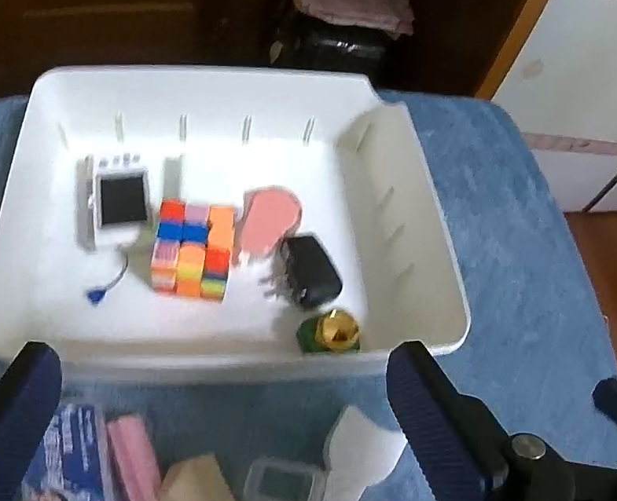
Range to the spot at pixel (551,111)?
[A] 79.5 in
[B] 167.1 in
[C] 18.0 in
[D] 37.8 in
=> D
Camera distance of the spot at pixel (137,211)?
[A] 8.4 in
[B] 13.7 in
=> B
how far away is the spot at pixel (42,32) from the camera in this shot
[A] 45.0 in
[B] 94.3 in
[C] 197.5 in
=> A
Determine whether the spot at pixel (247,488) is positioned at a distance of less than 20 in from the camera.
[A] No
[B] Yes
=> B
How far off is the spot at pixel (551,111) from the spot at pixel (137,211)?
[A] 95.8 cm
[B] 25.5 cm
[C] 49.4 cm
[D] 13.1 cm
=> A
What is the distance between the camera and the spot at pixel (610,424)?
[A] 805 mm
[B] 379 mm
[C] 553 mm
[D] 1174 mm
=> B
